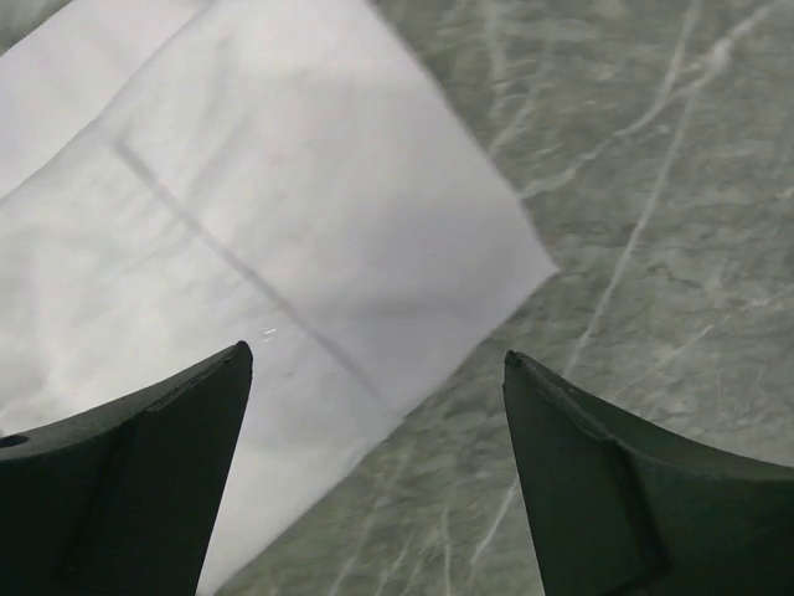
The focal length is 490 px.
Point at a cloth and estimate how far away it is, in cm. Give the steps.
Location: (230, 170)
Endpoints: (26, 38), (382, 439)
Apparent size = sqrt((382 - 26)**2 + (439 - 38)**2) = 536 px
True size ~ 25.4 cm
Distance from the camera = focal length * true size / apparent size = 490 * 25.4 / 536 = 23.2 cm
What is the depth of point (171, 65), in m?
0.20
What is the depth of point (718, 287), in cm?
31.8
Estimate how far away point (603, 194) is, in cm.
28.9
